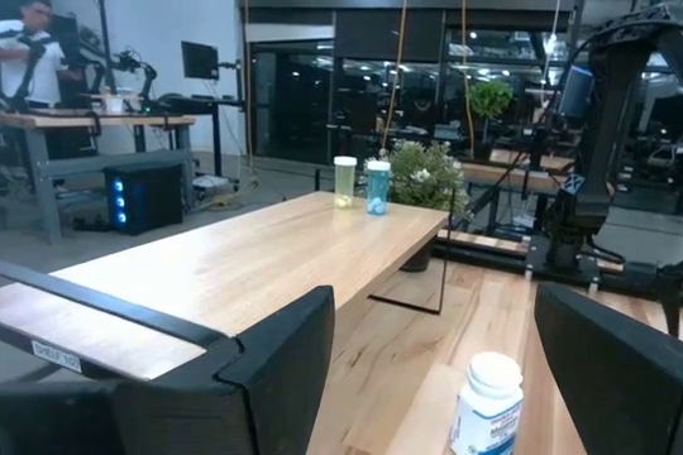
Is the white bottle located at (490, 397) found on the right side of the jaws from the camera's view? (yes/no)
yes
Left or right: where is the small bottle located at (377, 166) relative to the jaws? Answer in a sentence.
To reach the small bottle located at (377, 166), the hand has to go left.
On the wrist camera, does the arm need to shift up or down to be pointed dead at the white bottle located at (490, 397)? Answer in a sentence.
To line up on the white bottle located at (490, 397), the camera view shows the gripper should go down.
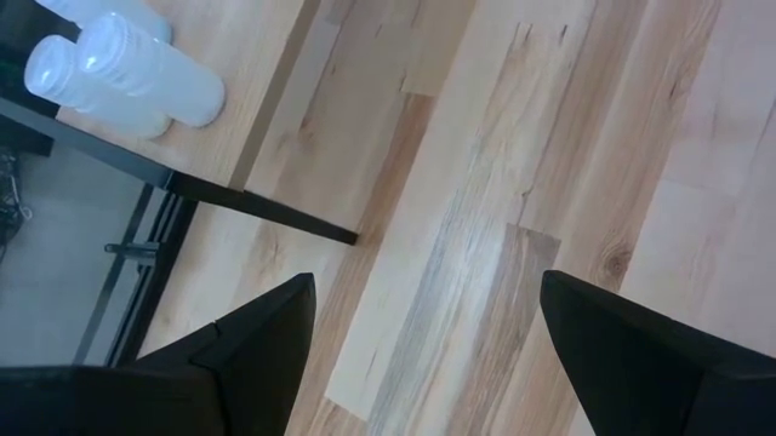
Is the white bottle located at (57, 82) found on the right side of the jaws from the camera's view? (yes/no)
no
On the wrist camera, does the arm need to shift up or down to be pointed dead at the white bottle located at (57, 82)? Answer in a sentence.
To line up on the white bottle located at (57, 82), the camera view shows the gripper should go up.
